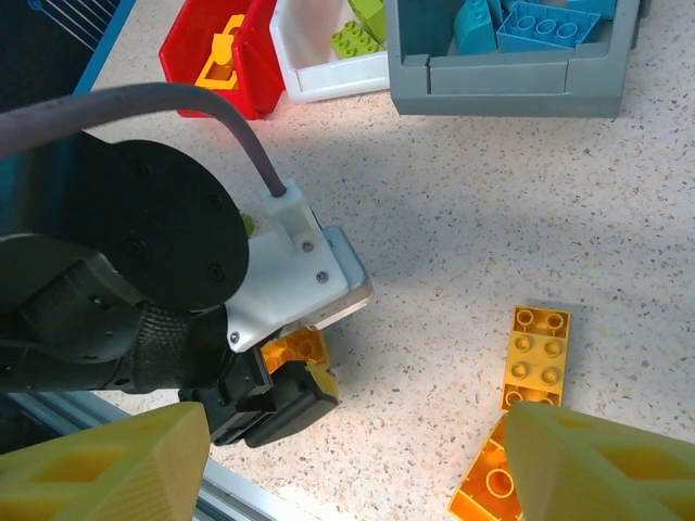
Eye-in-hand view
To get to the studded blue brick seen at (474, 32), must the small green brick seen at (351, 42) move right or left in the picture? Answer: right
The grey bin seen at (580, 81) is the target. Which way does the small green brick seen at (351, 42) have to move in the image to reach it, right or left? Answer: right
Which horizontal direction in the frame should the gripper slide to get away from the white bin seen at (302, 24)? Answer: right
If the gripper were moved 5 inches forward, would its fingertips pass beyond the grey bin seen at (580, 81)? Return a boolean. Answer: false
